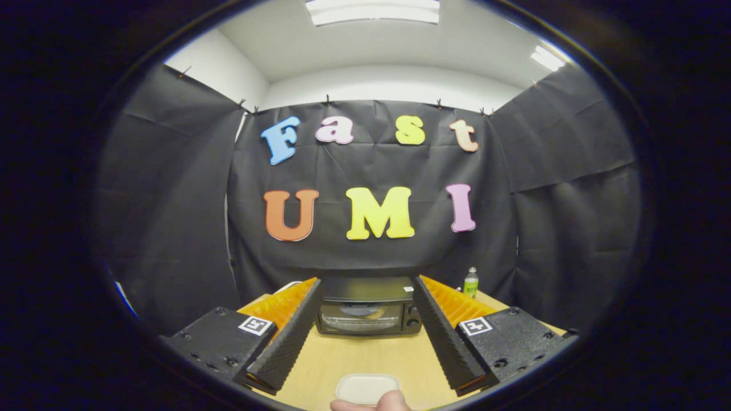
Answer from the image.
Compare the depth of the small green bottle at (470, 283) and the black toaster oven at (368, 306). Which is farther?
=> The small green bottle
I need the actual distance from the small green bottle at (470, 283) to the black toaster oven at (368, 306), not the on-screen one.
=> 42.9cm
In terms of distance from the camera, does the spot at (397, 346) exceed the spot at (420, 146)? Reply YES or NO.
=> NO
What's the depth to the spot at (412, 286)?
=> 56.7cm
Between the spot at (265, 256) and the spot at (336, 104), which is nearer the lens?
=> The spot at (265, 256)
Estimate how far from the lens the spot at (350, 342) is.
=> 44.5cm
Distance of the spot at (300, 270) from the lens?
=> 85.9cm
